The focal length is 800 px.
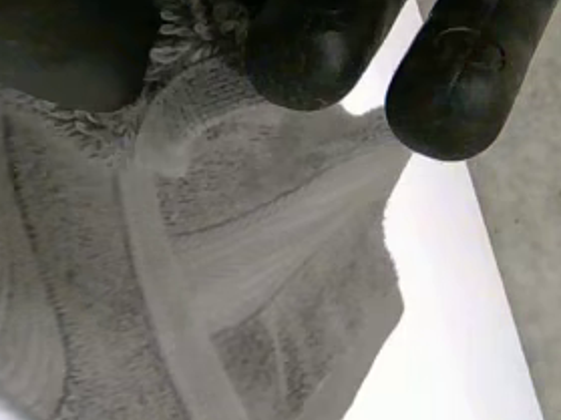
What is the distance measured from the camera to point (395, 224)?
0.49 meters

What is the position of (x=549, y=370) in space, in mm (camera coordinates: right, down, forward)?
(207, 124, 644)

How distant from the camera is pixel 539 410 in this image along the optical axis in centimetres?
64.1

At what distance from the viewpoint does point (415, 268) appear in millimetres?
498

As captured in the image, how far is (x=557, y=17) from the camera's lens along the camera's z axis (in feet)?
2.10

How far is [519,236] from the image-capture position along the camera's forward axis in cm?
65.5

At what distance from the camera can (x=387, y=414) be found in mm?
397

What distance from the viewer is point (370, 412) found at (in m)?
0.38

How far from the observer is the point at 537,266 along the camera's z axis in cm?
64.9

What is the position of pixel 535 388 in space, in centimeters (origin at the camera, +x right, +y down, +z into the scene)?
(19.7, 13.8, 64.7)

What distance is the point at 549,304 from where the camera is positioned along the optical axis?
64.5 cm
